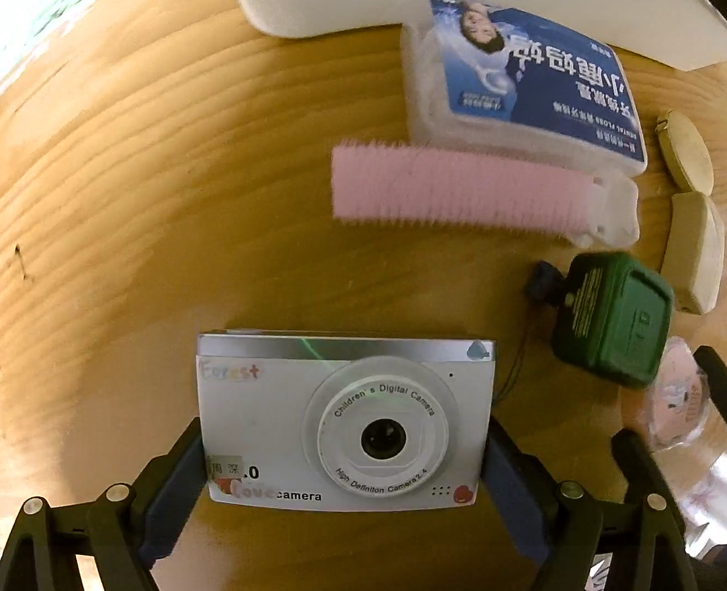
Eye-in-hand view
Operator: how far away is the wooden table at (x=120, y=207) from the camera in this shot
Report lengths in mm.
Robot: 103 millimeters
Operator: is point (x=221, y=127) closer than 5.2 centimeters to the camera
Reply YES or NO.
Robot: NO
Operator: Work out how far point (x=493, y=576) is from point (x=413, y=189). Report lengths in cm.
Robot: 19.0 centimeters
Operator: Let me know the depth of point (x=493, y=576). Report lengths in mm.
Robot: 126 millimeters
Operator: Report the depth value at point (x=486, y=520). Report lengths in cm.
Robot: 12.2 centimeters
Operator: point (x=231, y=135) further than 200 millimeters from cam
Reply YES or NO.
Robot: NO
